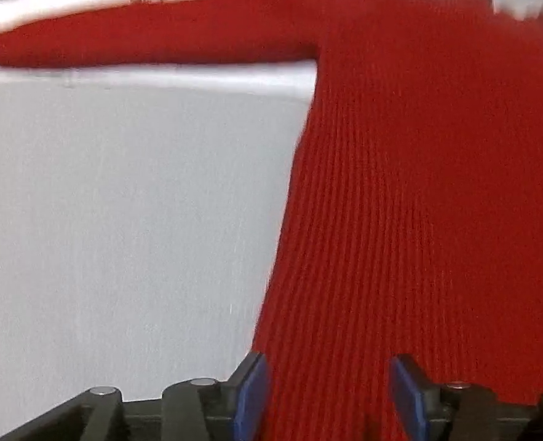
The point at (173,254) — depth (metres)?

approx. 0.288 metres

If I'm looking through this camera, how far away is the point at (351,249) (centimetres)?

approx. 26.9 centimetres

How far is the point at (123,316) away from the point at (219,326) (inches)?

approx. 2.3 inches

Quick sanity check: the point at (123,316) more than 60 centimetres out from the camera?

no

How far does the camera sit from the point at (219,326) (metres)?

approx. 0.259 metres

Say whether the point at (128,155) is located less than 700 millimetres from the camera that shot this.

yes

